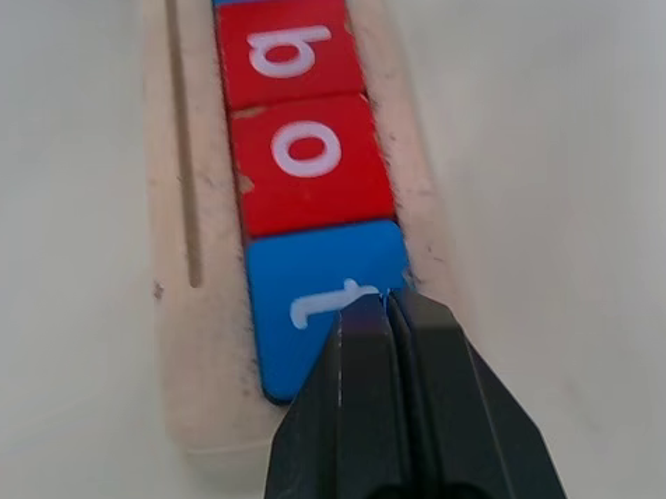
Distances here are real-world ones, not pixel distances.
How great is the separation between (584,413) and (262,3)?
12.1cm

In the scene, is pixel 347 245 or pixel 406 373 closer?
pixel 406 373

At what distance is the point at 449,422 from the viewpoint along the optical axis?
0.061 m

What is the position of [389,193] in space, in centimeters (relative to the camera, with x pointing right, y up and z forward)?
(1.2, 1.2, 11.5)

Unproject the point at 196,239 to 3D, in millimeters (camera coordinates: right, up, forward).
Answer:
(-29, 2, 118)

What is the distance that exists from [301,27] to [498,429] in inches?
4.18

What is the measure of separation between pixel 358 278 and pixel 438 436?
49 mm

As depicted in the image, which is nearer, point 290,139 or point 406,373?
point 406,373

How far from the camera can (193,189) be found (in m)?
0.123

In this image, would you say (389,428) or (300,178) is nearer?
(389,428)

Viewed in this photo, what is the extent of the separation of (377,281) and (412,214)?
2.3 cm

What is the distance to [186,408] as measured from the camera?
0.102 metres

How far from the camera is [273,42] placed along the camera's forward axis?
13.1 centimetres

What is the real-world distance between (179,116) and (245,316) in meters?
0.053

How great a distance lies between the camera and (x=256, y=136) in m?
0.121

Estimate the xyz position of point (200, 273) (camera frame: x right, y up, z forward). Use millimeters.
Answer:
(-27, -5, 114)

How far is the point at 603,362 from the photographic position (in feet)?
0.393

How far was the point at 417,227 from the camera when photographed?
0.122 metres

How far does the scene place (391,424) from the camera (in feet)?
0.202

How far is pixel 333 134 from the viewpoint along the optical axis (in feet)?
0.395
